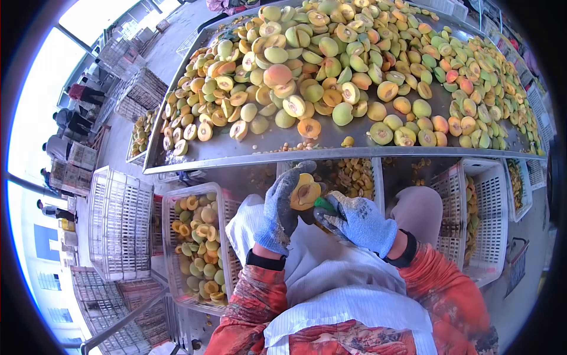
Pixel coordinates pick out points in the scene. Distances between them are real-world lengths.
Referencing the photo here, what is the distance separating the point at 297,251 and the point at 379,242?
0.26 m

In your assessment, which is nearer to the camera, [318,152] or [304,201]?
[304,201]

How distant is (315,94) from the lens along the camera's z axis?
1.481 ft

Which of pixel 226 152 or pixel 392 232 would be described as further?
pixel 226 152

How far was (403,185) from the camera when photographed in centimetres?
76.9

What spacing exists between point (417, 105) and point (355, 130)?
22.4cm

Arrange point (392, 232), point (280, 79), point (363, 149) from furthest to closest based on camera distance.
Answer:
point (280, 79), point (363, 149), point (392, 232)

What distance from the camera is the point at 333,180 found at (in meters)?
0.68

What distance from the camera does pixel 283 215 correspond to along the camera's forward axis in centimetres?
27.3

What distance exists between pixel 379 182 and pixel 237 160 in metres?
0.44

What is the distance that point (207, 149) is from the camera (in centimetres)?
58.1

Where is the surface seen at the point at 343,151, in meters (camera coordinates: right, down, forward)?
(0.136, -0.071, 0.408)

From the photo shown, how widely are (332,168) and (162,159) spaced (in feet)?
2.35

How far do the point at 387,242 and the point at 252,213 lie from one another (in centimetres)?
32.5

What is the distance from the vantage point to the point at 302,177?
0.29 meters

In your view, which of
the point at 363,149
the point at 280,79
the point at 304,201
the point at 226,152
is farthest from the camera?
the point at 226,152

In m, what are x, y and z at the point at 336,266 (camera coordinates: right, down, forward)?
(0.116, 0.193, 0.372)

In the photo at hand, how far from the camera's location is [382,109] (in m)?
0.43

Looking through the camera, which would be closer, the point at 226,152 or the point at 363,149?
the point at 363,149

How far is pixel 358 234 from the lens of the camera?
0.24 metres

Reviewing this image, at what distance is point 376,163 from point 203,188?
641 millimetres

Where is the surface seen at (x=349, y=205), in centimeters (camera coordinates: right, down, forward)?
(9.5, 3.4, 25.5)

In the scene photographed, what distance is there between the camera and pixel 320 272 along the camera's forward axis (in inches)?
14.90
